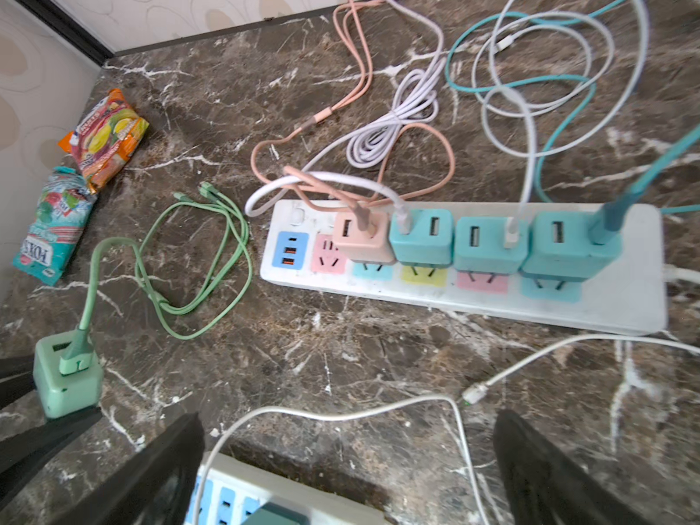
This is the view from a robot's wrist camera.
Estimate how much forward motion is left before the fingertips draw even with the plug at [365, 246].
12 cm.
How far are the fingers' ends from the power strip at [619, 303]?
19 cm.
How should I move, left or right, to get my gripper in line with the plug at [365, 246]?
Right.
